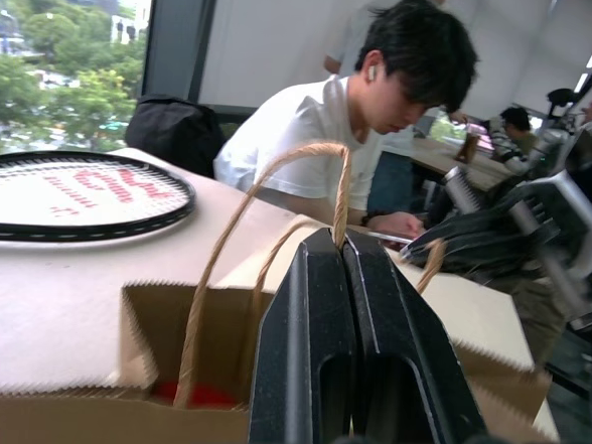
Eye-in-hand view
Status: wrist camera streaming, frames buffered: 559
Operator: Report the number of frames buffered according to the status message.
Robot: 559 frames
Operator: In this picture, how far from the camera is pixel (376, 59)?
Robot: 77.3 cm
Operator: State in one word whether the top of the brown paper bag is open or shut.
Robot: Open
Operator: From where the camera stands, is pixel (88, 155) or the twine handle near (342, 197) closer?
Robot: The twine handle near (342, 197)
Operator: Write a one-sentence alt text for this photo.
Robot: A black gripper reaches toward the handle of a brown paper bag while a person in a white shirt sits at the table behind it.
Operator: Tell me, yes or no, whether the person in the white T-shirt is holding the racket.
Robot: No, it's lying on the table.
